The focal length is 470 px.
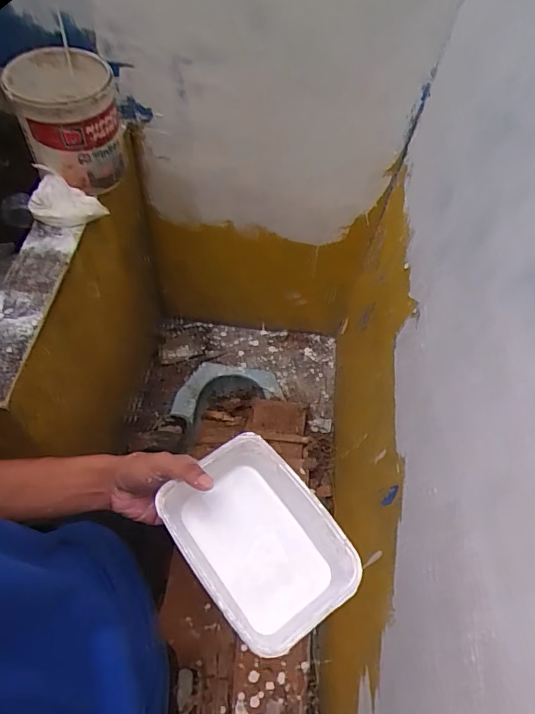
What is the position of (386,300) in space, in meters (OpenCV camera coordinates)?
(0.268, -0.127, 1.069)

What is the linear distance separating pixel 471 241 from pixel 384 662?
0.665m

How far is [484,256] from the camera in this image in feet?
2.043

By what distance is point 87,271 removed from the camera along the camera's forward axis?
0.939 meters

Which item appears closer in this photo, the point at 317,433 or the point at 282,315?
the point at 317,433

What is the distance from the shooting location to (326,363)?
1.614 metres

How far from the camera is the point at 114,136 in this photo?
2.956ft

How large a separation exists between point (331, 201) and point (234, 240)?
0.298 m

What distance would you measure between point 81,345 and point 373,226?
31.27 inches

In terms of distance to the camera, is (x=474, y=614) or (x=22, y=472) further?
(x=474, y=614)

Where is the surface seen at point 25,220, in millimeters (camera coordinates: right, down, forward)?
(-518, -292, 1017)

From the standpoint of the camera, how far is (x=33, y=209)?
35.50 inches

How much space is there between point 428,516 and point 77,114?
2.864 ft

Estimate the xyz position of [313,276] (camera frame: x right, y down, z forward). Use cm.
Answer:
(14.0, -24.7, 145.5)

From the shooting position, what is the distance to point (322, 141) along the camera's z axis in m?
1.032

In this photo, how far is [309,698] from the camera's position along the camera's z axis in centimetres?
115.0

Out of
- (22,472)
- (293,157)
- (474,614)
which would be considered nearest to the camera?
(22,472)

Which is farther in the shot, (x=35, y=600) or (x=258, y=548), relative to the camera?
(x=258, y=548)

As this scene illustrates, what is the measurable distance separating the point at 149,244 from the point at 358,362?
0.707 meters

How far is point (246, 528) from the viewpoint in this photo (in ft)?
1.622

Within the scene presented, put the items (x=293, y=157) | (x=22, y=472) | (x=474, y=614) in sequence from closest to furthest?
(x=22, y=472) → (x=474, y=614) → (x=293, y=157)

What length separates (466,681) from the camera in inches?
20.04

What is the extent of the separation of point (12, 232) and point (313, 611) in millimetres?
1394
